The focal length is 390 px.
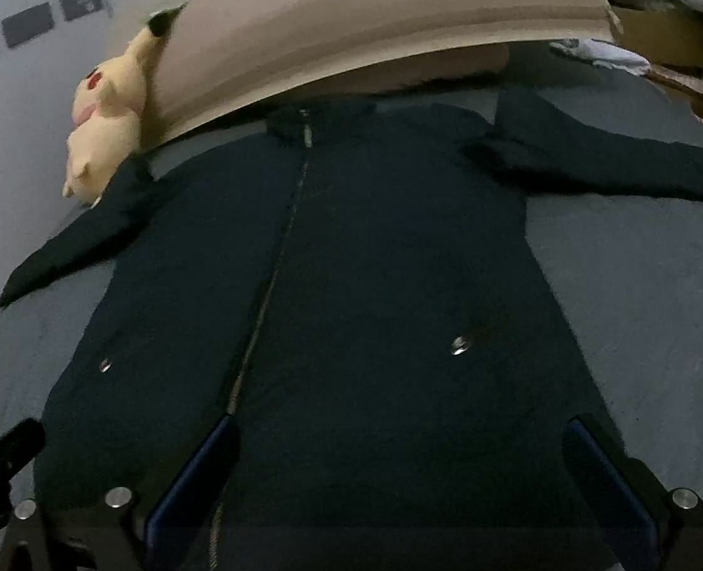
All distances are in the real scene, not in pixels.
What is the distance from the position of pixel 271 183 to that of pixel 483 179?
0.242 m

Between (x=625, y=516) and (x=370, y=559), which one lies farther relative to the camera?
(x=370, y=559)

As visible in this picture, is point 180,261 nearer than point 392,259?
No

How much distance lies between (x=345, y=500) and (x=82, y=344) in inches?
12.25

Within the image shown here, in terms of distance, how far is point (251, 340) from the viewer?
28.6 centimetres

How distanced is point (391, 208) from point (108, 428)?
1.034 feet

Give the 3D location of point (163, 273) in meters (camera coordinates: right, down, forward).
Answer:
(-0.195, -0.014, 0.367)

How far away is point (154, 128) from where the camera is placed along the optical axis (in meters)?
0.797

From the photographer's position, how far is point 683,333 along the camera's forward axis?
224 mm

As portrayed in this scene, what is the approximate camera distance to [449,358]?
24.1 cm

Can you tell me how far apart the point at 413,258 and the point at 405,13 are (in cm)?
58.1

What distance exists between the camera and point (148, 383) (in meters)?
0.275

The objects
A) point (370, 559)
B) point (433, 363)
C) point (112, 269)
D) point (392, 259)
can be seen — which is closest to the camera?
point (370, 559)

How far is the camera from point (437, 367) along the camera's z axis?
0.238 metres

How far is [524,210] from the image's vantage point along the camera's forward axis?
13.65 inches

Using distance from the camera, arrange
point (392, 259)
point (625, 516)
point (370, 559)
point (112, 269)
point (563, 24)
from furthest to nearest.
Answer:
point (563, 24), point (112, 269), point (392, 259), point (370, 559), point (625, 516)

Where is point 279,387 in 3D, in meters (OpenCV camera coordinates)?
(-0.049, 0.067, 0.251)

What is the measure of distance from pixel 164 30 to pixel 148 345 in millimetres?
755

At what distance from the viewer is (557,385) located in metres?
0.211

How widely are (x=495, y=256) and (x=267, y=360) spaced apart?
0.192 meters

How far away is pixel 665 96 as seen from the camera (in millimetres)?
602

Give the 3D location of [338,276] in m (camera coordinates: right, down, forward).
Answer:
(-0.010, -0.007, 0.307)
